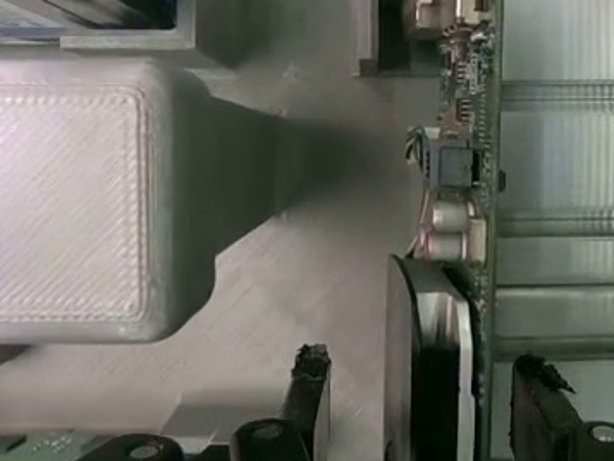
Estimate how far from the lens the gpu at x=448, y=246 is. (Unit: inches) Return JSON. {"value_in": 5.4}
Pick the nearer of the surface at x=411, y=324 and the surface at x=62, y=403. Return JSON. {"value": "surface at x=411, y=324"}
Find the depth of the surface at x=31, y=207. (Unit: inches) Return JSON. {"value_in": 2.7}
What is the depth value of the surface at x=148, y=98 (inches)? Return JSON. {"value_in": 2.6}
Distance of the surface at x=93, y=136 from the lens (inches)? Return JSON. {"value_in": 2.6}
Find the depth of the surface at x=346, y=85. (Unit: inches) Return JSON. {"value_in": 8.0}
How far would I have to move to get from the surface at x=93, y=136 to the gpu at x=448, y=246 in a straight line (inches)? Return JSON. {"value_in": 3.5}
